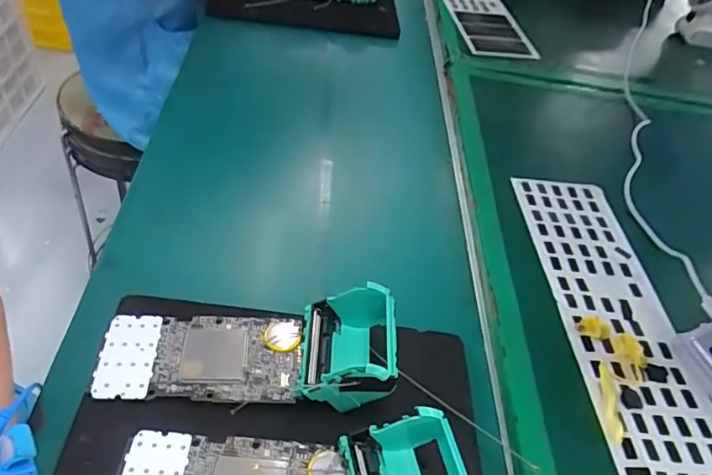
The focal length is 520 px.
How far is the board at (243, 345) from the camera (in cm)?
32.2
